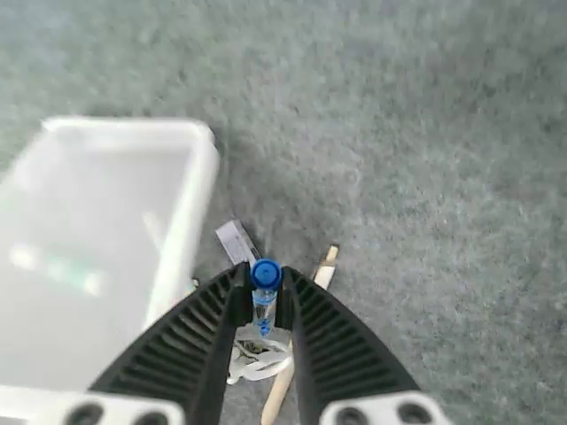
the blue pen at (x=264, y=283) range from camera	13 cm
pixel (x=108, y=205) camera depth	31 cm
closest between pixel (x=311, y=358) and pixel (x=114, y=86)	pixel (x=311, y=358)
